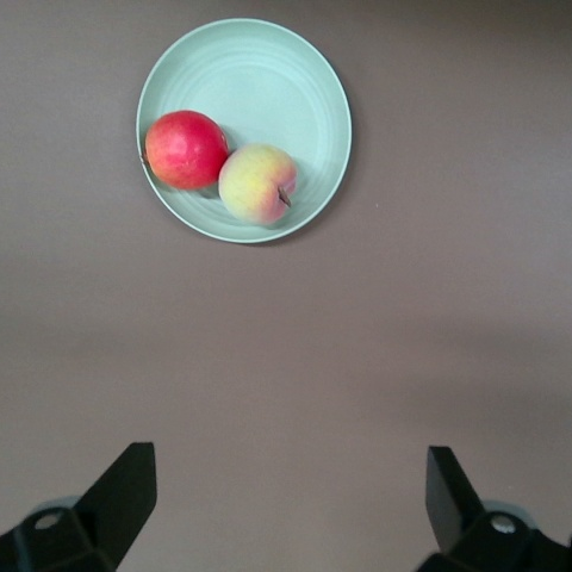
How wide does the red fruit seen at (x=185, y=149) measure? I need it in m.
0.077 metres
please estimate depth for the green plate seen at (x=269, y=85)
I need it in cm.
49.2 centimetres
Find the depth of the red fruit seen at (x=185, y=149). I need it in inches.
17.3 inches
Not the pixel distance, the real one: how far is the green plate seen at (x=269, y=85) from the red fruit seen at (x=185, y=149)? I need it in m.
0.124 metres
